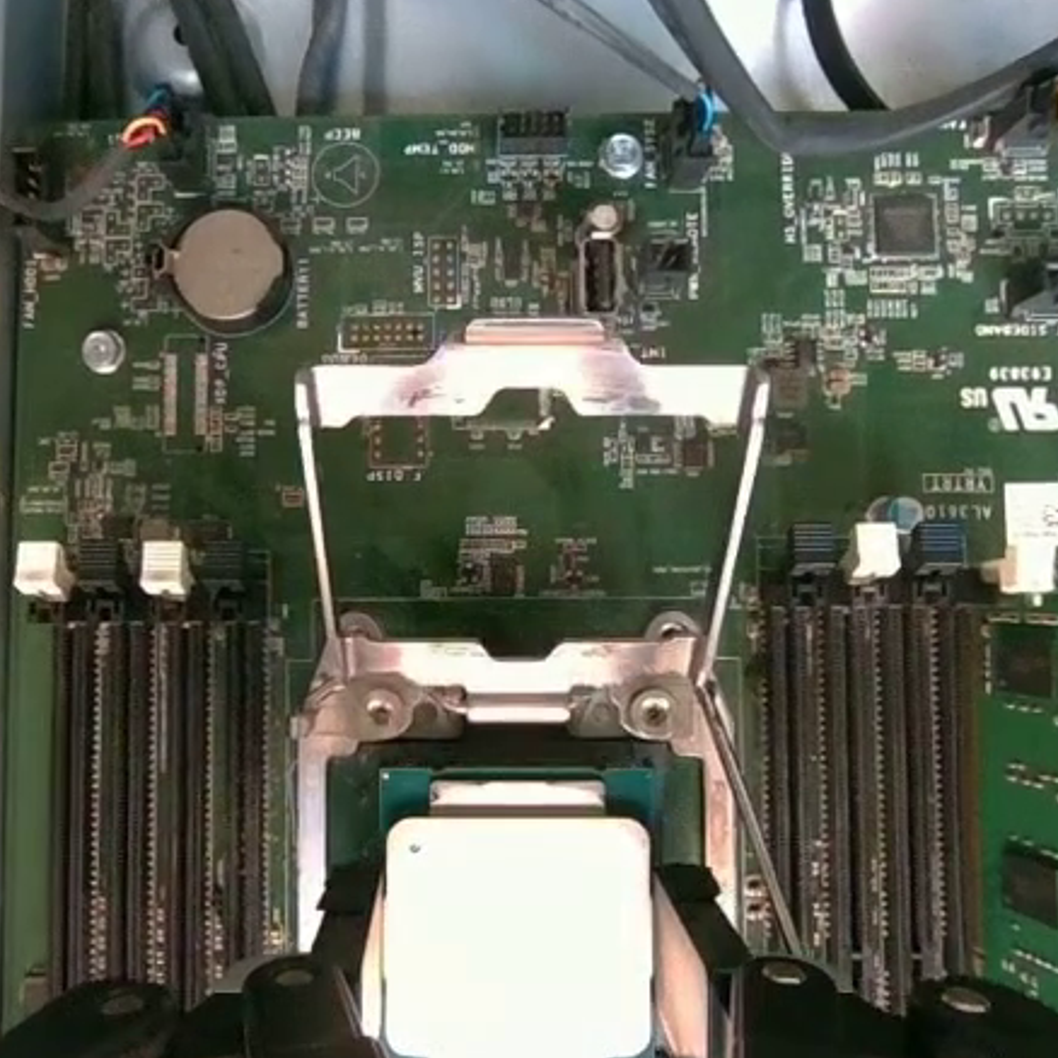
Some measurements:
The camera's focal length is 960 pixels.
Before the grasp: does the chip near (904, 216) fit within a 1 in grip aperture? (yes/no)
Yes
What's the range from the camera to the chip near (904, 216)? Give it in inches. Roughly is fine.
7 in
